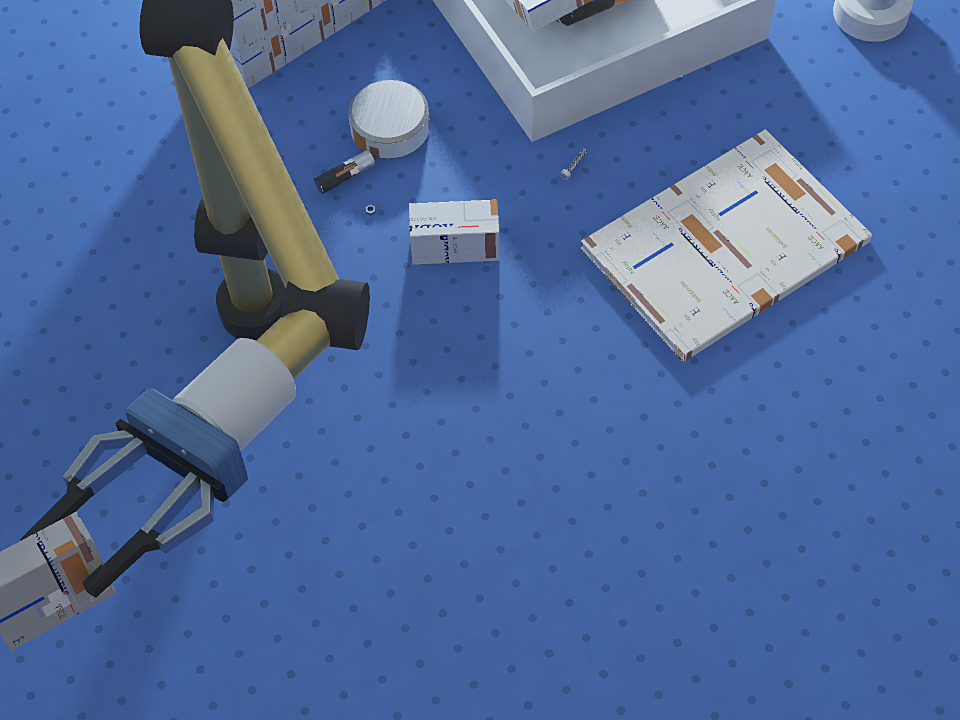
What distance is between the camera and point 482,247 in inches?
63.67

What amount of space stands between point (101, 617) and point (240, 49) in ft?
2.044

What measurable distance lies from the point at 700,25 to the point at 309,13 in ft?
1.382

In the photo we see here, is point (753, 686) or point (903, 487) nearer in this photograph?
point (753, 686)

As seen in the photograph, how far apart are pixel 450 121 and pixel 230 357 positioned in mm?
599

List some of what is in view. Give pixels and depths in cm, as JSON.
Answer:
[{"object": "box", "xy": [454, 232], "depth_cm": 159.6}, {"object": "book", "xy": [724, 244], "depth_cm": 162.9}]

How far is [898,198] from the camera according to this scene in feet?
5.480

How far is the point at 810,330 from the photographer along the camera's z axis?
159.1cm

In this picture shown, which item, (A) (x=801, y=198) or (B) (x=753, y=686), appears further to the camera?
(A) (x=801, y=198)

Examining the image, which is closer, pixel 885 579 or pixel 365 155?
pixel 885 579

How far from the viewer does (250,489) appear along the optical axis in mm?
1514

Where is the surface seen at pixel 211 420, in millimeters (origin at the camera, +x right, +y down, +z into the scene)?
(-198, 45, 1183)

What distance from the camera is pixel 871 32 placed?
1761 millimetres

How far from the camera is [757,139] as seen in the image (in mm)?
1695

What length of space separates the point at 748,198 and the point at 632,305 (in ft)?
0.572

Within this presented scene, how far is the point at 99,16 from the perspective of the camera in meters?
1.817

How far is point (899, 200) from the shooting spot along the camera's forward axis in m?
1.669

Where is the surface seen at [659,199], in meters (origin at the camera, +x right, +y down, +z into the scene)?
(0.185, -0.166, 1.658)
